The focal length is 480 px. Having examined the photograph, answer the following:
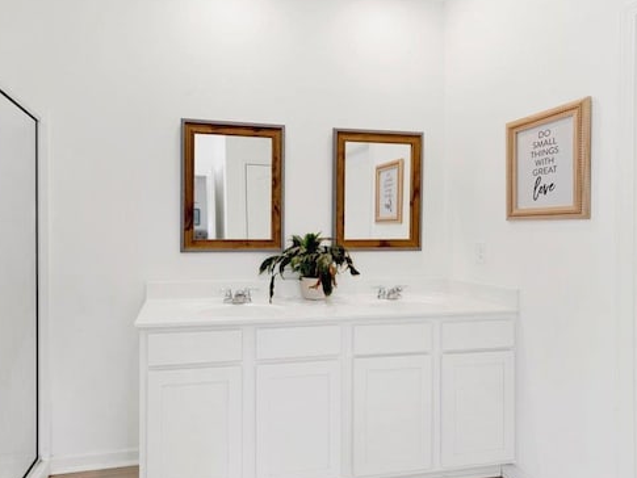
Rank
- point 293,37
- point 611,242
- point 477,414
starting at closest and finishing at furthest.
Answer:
point 611,242, point 477,414, point 293,37

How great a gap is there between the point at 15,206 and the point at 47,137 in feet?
1.57

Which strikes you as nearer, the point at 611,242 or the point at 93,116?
the point at 611,242

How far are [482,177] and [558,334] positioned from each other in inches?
34.6

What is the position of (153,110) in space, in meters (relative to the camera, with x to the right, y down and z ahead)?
(-0.85, -0.65, 2.46)

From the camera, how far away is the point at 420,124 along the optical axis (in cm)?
285

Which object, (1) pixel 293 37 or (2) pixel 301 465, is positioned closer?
(2) pixel 301 465

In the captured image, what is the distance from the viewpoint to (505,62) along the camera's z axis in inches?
94.1

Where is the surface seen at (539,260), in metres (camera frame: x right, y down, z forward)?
(0.96, 0.10, 2.17)

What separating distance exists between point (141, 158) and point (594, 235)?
206cm

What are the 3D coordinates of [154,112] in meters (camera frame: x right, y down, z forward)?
(-0.84, -0.65, 2.46)

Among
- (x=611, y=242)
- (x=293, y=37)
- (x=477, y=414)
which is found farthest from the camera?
(x=293, y=37)

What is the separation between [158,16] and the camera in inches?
97.4

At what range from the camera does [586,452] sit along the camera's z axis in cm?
191

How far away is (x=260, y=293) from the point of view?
8.41 feet

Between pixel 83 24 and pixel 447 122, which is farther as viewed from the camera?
pixel 447 122

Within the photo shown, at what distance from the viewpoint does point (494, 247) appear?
246cm

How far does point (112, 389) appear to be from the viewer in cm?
241

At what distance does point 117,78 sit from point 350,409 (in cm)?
195

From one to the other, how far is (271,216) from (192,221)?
0.42 metres

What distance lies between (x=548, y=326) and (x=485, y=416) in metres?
0.51

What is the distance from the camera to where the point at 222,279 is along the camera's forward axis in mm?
2538

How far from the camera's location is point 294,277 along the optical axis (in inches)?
103
